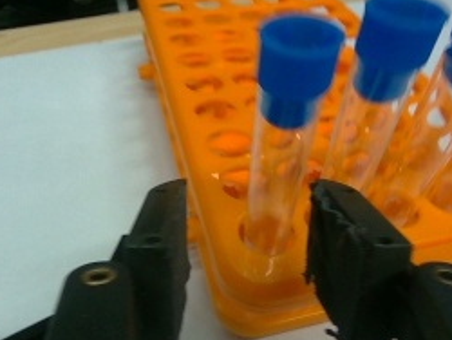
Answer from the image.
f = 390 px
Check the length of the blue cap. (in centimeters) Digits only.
2.1
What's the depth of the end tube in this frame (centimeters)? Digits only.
9.2
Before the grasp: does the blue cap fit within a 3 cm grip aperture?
Yes
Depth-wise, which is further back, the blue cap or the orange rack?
orange rack
